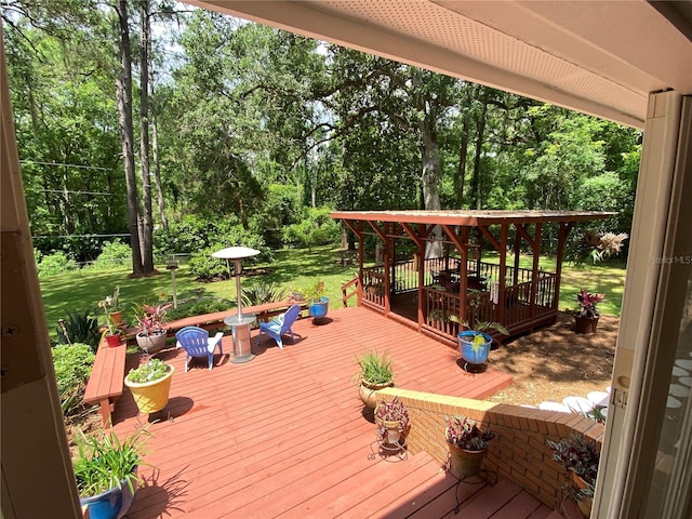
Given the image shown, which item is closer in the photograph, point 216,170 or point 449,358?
point 449,358

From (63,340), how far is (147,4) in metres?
15.0

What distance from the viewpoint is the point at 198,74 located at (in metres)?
13.7

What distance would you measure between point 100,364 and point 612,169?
18363 mm

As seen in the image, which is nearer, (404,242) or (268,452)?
(268,452)

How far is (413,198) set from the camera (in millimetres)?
18844

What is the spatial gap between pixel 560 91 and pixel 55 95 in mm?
27026

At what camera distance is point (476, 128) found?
19.2 metres

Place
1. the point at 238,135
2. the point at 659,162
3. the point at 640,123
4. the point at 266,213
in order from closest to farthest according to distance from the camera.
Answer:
the point at 659,162, the point at 640,123, the point at 238,135, the point at 266,213

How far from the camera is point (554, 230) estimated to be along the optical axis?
16.0 m

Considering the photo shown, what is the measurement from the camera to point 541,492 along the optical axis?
271 cm

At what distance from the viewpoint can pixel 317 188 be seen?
2042 cm

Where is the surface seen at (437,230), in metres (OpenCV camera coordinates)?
(4.26, -1.33, 15.81)

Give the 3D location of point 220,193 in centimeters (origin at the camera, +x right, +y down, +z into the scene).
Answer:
(-590, -311, 1590)

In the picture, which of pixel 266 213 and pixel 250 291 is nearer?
pixel 250 291

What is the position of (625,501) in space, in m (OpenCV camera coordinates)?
(1.01, 0.87, 1.22)

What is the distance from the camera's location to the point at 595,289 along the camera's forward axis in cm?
1085

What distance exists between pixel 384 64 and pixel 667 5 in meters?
13.7

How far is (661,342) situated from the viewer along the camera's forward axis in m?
1.13

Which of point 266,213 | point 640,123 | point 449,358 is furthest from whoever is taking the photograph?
point 266,213

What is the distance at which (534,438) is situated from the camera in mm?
2701

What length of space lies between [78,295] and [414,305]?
1263 cm

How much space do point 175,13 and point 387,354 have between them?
16837 millimetres
